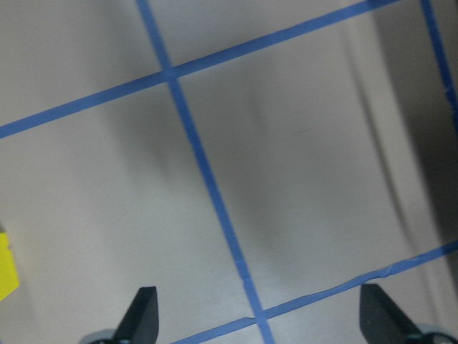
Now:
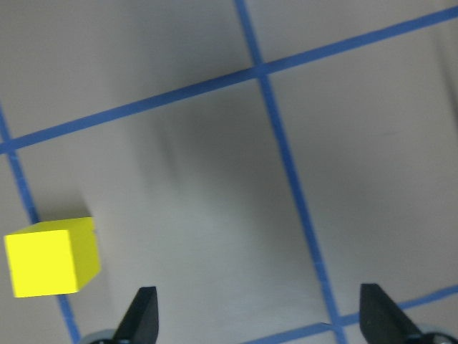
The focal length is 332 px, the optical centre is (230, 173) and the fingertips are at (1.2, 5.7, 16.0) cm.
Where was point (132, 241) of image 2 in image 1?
[50, 254]
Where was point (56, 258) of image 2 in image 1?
out of view
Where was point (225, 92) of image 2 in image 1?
[136, 97]
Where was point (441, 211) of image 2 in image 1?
[356, 203]
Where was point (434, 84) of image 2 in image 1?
[344, 81]
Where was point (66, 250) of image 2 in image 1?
out of view
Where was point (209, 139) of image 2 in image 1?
[124, 145]
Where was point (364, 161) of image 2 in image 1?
[279, 159]
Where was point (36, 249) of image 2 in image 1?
out of view
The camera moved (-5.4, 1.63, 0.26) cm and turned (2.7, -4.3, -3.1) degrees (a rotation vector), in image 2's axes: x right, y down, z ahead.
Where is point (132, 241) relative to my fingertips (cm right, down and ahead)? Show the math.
Match in image 1: (50, 254)
Lens distortion: small
Without the rotation = (50, 254) rotated by (-2.7, 4.3, 3.1) degrees = (75, 258)
Parallax in x = 75 − 132 = -57 px
Pixels from centre = 75 − 230 = -155 px
Depth = (focal length × move right − pixels from centre × move ahead) ÷ parallax = (332 × (-5.4) − (-155) × 0.26) ÷ (-57) = (-1792.8 − (-40.3)) ÷ (-57) = -1752.5 ÷ (-57) = 30.7 cm
Right of the camera = (x − centre x) × depth ÷ focal length = (132 − 230) × 30.7 ÷ 332 = -9.1 cm
Down from the camera = (y − centre y) × depth ÷ focal length = (241 − 173) × 30.7 ÷ 332 = 6.3 cm
From the fingertips = (right, down, depth) − fingertips = (-9.1, 6.3, 30.7) − (1.2, 5.7, 16.0) = (-10.3, 0.6, 14.7) cm
Between the fingers? no
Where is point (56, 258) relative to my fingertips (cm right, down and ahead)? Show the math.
Match in image 1: out of view, so can't triangulate
Estimated depth ≈ 25.6 cm
Right of the camera = (x − centre x) × depth ÷ focal length = (56 − 230) × 25.6 ÷ 332 = -13.4 cm
Down from the camera = (y − centre y) × depth ÷ focal length = (258 − 173) × 25.6 ÷ 332 = 6.6 cm
From the fingertips = (right, down, depth) − fingertips = (-13.4, 6.6, 25.6) − (1.2, 5.7, 16.0) = (-14.6, 0.9, 9.6) cm
Between the fingers? no
